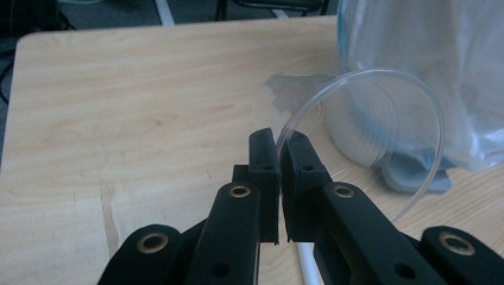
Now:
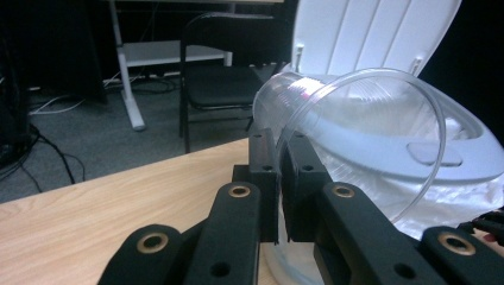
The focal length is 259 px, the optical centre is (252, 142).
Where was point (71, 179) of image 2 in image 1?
hidden
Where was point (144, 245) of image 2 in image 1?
on the gripper
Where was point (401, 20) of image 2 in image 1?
out of view
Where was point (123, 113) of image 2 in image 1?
[152, 12]
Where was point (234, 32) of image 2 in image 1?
out of view
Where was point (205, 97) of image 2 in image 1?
out of view
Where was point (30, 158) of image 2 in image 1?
hidden
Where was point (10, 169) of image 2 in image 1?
hidden
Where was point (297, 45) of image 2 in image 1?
out of view
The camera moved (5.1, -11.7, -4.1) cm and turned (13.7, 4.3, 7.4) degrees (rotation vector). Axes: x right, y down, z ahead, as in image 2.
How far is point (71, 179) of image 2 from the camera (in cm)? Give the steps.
Same point in image 1: hidden, so can't triangulate
Depth by eye ≈ 117.7 cm
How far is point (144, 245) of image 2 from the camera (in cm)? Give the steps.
Same point in image 1: it moves with the camera, so can't triangulate
Depth by eye ≈ 5.7 cm
